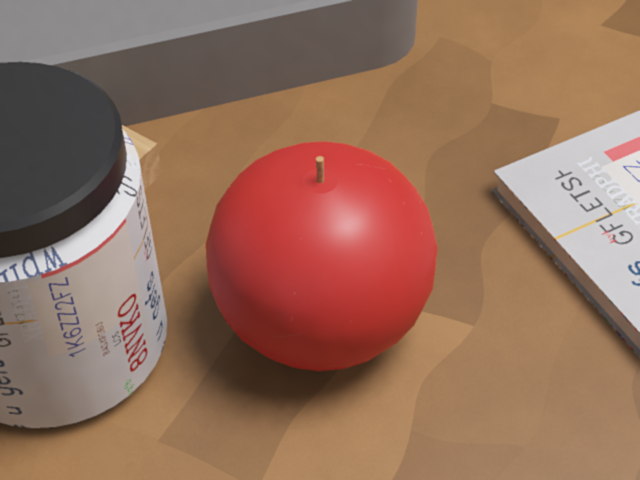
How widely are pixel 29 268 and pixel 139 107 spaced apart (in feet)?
0.580

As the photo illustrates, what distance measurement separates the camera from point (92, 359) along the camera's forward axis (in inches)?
15.49

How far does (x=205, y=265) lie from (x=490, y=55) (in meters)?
0.179

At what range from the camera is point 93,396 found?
16.03 inches

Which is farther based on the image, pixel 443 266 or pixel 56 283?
pixel 443 266

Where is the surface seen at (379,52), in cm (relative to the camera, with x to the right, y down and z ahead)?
(2.7, -8.6, 53.9)

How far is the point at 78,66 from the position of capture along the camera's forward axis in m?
0.490

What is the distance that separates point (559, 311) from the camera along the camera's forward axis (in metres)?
0.451

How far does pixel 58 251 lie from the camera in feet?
1.167

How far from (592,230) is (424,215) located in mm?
90

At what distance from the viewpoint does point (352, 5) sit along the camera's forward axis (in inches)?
20.24

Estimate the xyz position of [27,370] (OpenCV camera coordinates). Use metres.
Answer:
(-0.096, 0.043, 0.386)

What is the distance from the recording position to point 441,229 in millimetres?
480

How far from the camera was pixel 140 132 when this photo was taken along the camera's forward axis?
1.705ft

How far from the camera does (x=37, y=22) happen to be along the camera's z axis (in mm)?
567

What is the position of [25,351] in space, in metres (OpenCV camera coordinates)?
(-0.095, 0.036, 0.379)

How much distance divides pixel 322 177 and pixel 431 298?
8.9 centimetres

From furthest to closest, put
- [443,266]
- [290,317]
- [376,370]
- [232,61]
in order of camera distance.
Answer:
[232,61] → [443,266] → [376,370] → [290,317]

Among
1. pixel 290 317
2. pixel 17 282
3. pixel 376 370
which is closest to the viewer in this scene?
pixel 17 282

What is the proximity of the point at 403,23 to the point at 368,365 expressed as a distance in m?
0.177

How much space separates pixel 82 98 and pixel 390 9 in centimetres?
19.1

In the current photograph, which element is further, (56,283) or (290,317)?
(290,317)

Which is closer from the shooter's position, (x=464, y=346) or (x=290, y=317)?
(x=290, y=317)
